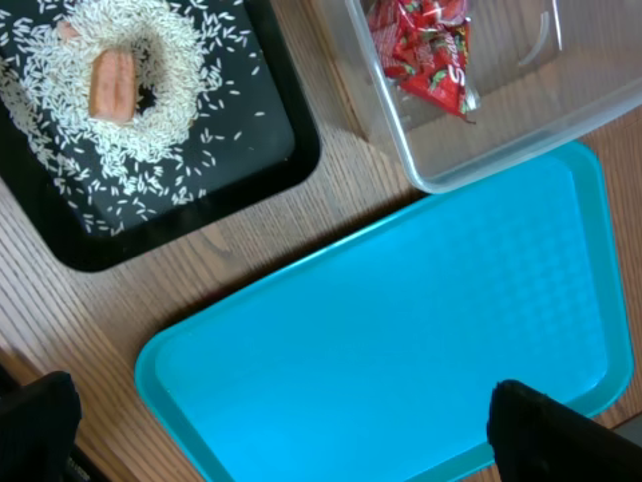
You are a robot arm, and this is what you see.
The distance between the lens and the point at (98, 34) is 10.1 in.
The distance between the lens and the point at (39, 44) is 9.9 in.
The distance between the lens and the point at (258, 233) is 13.1 in.
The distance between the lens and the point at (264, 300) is 13.8 in.
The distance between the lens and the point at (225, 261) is 13.1 in.
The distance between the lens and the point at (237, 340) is 14.1 in.
